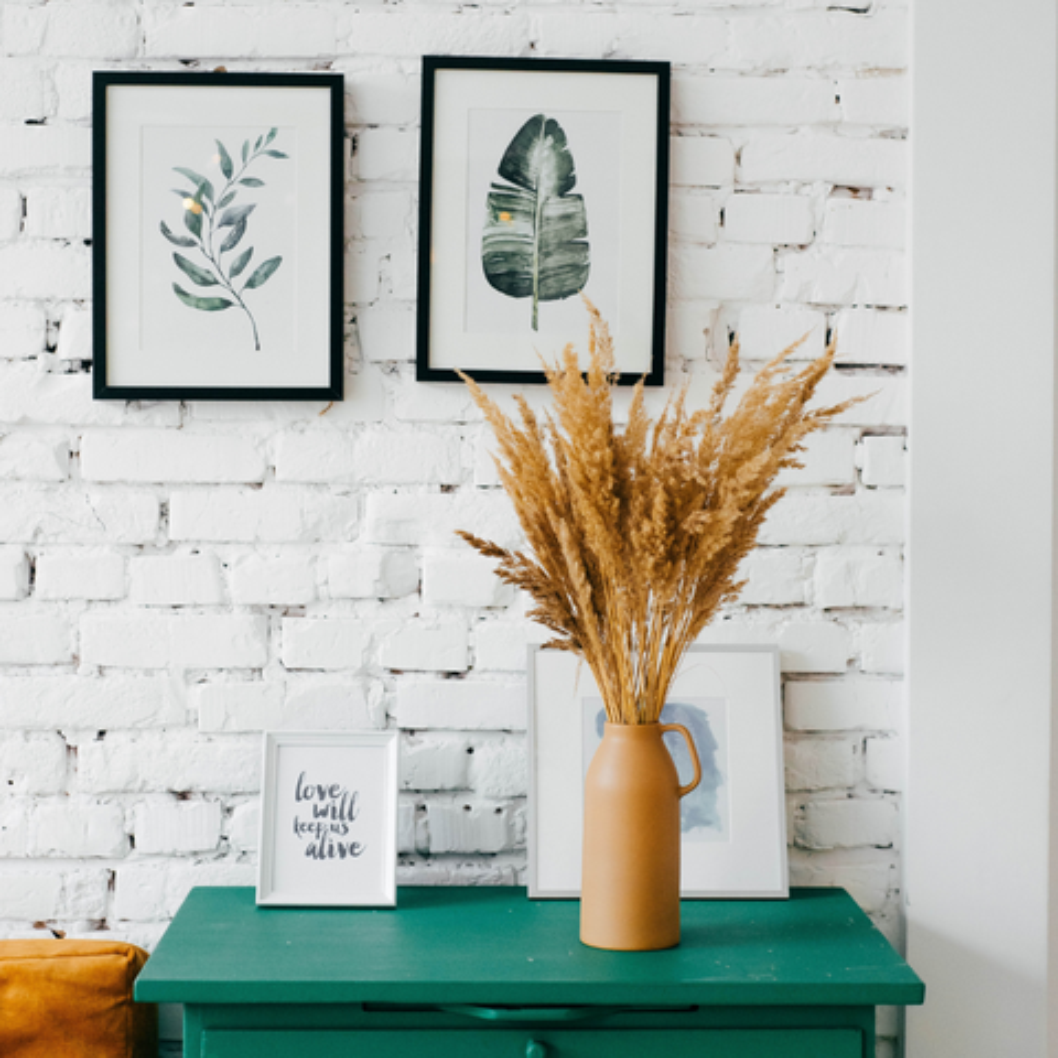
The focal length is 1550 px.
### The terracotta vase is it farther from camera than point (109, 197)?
No.

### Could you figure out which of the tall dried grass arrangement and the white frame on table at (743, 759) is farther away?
The white frame on table.

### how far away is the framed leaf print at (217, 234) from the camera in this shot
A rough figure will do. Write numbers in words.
Seven feet.

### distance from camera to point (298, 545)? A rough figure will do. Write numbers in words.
Seven feet.

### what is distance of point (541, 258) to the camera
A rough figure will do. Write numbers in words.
Seven feet.

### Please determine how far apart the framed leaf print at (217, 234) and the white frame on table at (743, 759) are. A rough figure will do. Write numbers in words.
Three feet.

